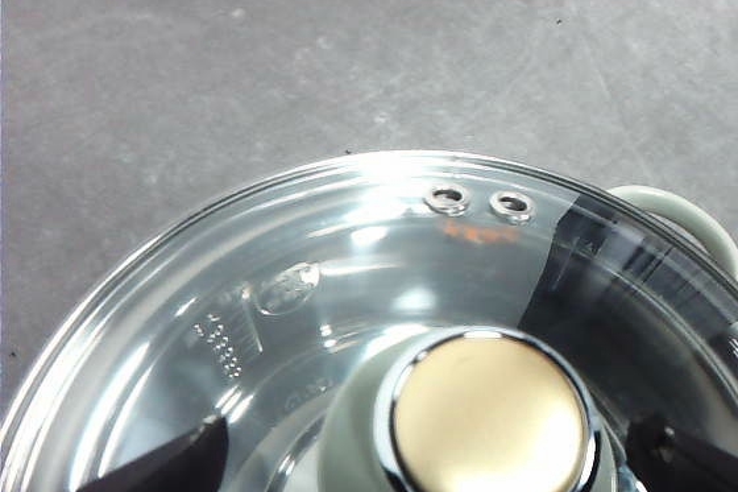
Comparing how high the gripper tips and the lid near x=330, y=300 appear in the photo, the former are lower.
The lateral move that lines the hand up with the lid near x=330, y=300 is 3.9 cm left.
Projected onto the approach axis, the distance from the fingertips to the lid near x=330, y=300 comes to 10.1 cm.
